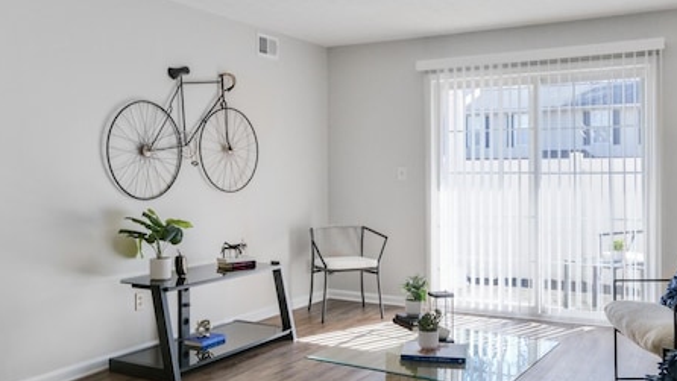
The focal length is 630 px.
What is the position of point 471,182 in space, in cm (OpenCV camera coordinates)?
(114, -6, 543)

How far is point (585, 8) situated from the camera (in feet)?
15.5

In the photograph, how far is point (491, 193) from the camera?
5.33 meters

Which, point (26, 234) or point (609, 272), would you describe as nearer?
point (26, 234)

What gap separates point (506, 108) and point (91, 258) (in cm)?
339

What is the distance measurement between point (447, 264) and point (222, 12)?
2.80 metres

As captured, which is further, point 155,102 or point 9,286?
point 155,102

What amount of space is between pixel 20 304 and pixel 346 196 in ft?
10.6

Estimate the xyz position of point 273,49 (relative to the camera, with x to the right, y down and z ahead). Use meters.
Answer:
(-0.55, -1.20, 5.51)

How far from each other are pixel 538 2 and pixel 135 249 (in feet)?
10.7

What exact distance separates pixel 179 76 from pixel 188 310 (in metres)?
1.64

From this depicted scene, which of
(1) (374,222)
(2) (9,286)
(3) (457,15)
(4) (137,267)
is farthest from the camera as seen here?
(1) (374,222)

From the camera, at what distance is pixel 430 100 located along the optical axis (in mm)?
5642

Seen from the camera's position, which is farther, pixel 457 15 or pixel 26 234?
pixel 457 15

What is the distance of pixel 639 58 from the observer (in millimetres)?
4838

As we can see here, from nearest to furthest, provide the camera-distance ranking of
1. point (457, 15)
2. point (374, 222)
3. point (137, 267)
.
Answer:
1. point (137, 267)
2. point (457, 15)
3. point (374, 222)

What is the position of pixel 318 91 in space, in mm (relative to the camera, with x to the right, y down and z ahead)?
(-192, -936, 6109)

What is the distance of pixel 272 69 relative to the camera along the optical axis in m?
5.50

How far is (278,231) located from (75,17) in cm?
240

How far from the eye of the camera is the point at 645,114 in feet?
15.7

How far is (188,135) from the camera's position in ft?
15.3

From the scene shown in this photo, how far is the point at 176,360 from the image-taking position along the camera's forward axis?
3.63 meters

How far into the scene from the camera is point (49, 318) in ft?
12.0
